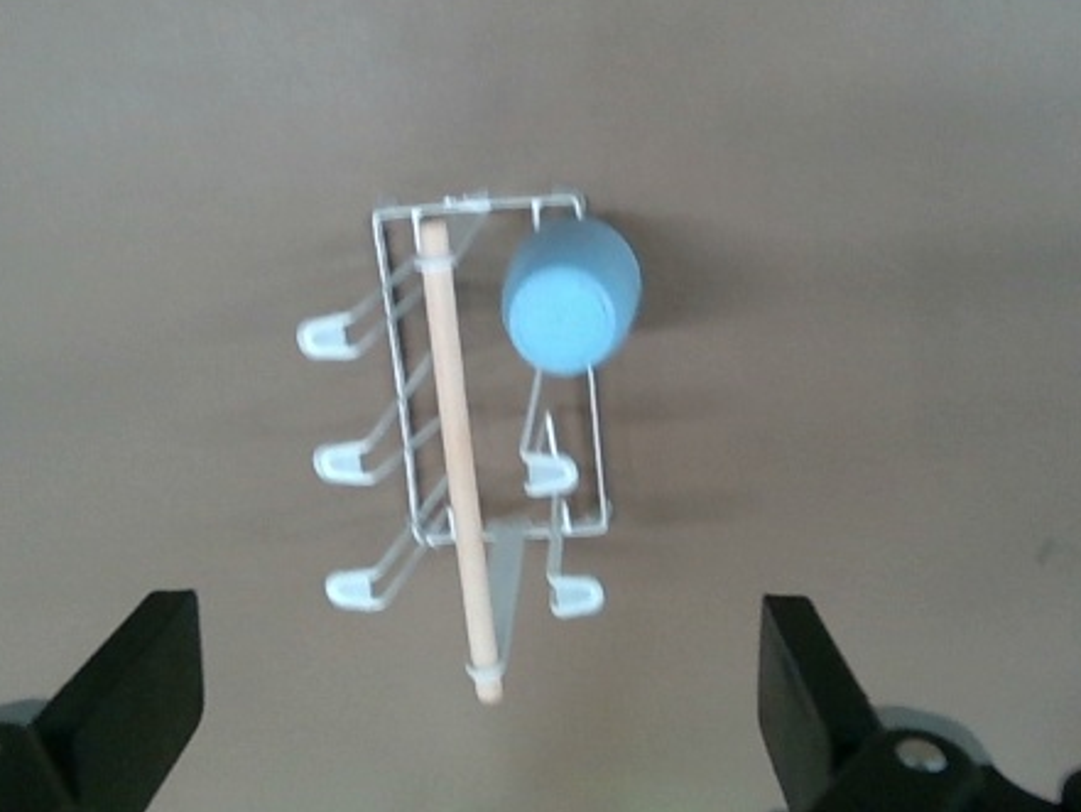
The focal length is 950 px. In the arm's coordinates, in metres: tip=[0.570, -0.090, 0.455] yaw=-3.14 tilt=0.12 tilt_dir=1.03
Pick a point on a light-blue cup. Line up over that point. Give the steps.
Light-blue cup: at (574, 295)
Going straight down, the gripper lands at: (555, 306)
Offset right in the picture: about 0.009 m
Offset up in the picture: about 0.006 m
Picture right, in the arm's axes = (cos(yaw), sin(yaw)) = (cos(-3.14), sin(-3.14)) = (-1.000, -0.002)
Picture up, in the arm's axes = (-sin(yaw), cos(yaw)) = (0.002, -1.000)
Move = offset right * picture right + offset up * picture up = 0.009 * (-1.000, -0.002) + 0.006 * (0.002, -1.000) = (-0.009, -0.006) m
New position = tip + move = (0.570, -0.090) + (-0.009, -0.006) = (0.561, -0.096) m
Distance to move = sqrt((-0.009)^2 + (-0.006)^2) = 0.011 m
Lined up before moving (within 0.02 m)? 0.011 < 0.02, so yes
